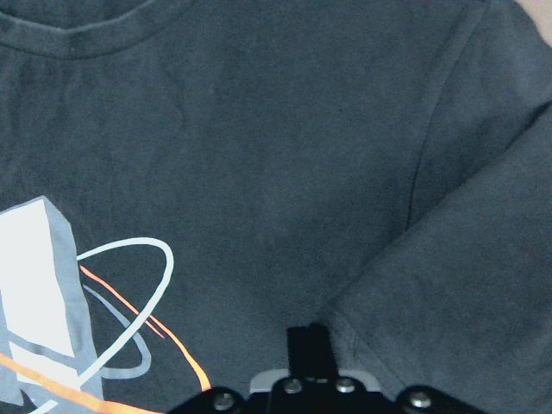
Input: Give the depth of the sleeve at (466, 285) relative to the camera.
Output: About 163 millimetres.
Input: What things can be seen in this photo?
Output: A dark T-shirt with a printed design, and a black gripper
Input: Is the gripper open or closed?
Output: It looks closed
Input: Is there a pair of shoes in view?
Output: No, there are no shoes in view.
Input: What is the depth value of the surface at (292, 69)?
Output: About 200 millimetres.
